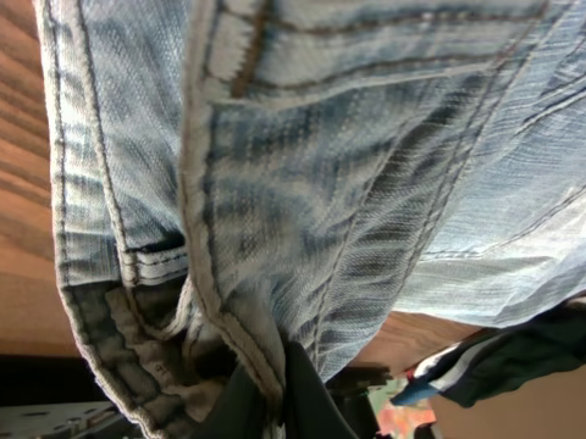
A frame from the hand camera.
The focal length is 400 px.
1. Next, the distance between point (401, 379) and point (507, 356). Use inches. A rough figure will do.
7 inches
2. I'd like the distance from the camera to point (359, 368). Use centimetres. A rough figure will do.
56 centimetres
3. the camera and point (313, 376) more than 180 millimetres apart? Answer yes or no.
no
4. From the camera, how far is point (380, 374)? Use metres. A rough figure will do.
0.63 metres
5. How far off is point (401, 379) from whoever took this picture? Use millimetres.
717 millimetres
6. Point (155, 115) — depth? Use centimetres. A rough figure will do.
9 centimetres
